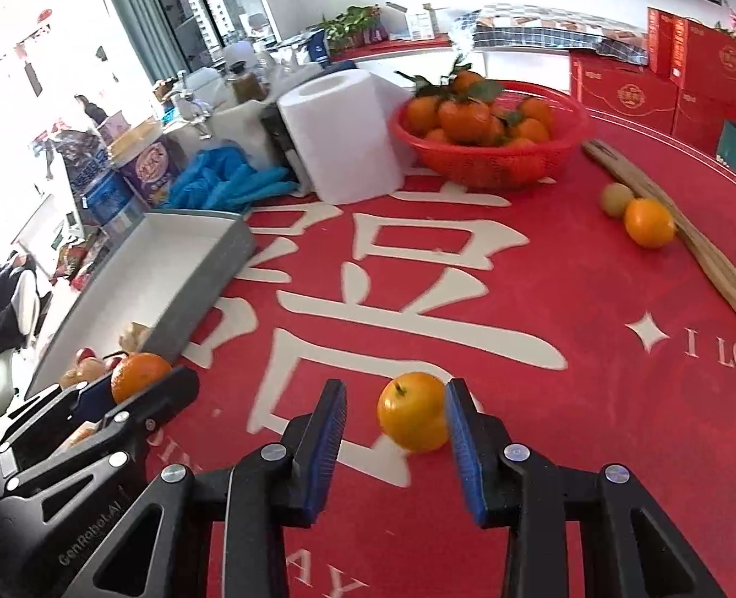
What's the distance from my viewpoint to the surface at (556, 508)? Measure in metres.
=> about 0.052 m
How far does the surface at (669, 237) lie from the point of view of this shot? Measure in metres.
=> about 0.152 m
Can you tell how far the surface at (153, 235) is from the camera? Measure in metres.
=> about 0.361 m
